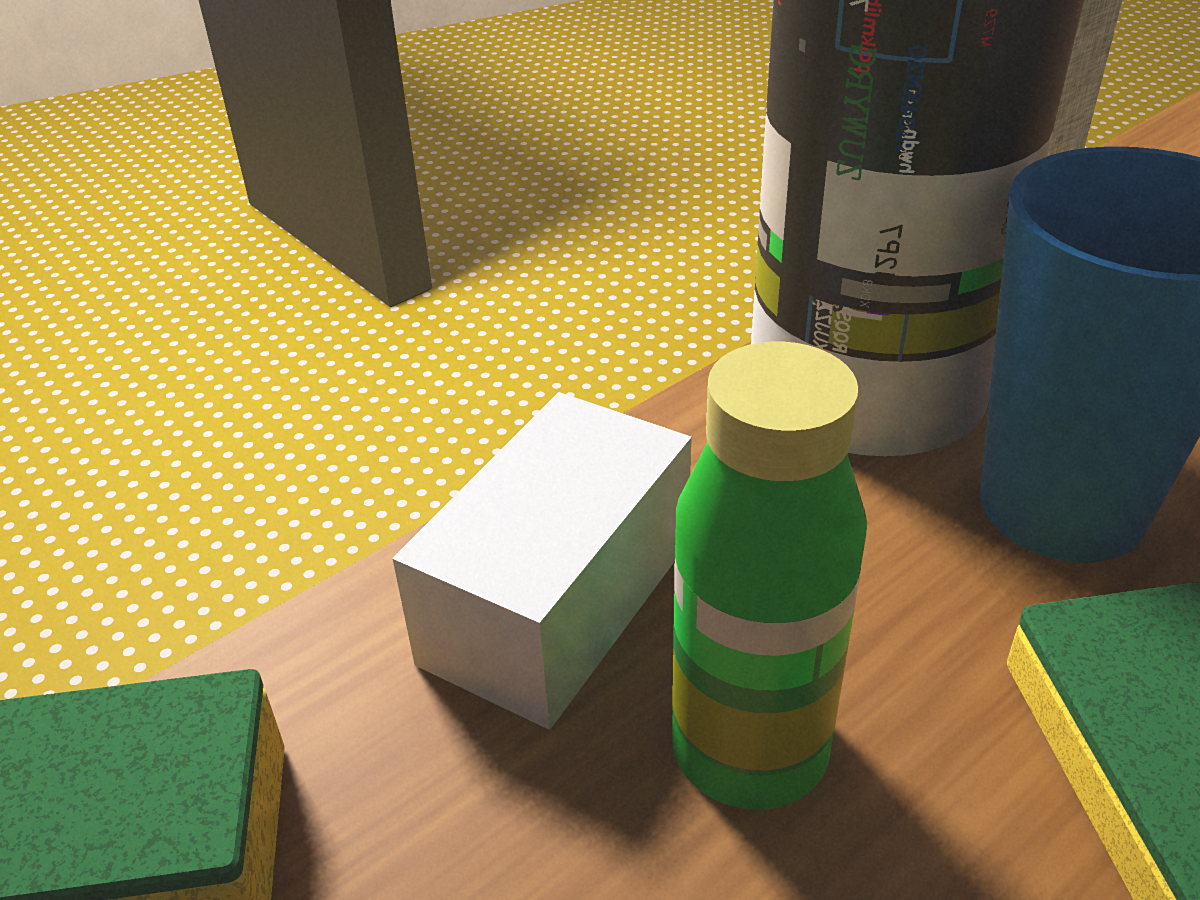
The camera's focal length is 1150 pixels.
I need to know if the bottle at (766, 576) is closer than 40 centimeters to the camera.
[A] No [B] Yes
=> B
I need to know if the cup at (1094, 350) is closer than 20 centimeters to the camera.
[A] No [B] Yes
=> A
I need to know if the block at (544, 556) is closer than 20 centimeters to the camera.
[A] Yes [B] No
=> B
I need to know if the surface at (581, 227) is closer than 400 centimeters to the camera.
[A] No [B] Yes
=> B
